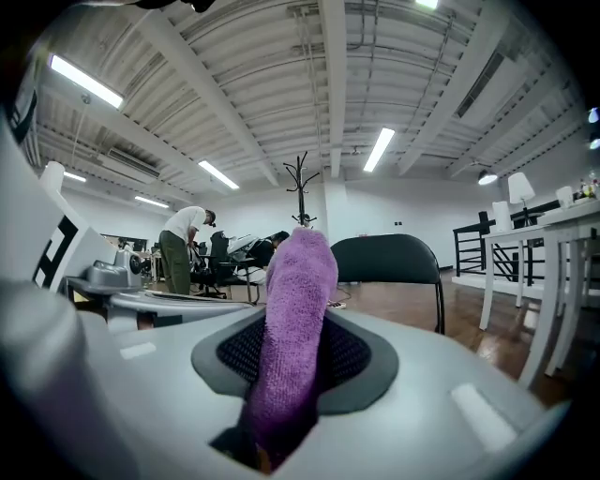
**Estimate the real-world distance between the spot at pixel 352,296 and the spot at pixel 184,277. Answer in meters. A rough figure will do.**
2.28 meters

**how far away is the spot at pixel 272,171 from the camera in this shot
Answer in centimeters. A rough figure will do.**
320 centimeters

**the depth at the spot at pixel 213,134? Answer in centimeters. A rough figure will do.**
201 centimeters

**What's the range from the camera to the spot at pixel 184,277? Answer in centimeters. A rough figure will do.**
127 centimeters

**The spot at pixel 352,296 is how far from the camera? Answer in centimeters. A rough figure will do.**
204 centimeters

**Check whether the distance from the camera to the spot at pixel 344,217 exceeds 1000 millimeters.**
Yes

